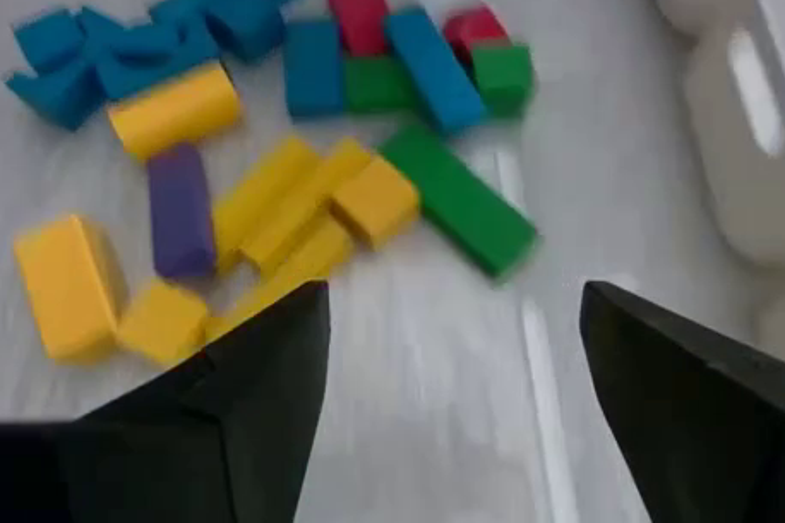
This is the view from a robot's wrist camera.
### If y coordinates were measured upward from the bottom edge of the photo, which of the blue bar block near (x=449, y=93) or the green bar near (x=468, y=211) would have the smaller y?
The green bar

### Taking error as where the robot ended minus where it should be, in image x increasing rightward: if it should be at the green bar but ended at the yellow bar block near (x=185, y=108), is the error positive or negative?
Negative

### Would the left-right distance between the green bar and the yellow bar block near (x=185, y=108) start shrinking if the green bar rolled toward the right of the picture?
No

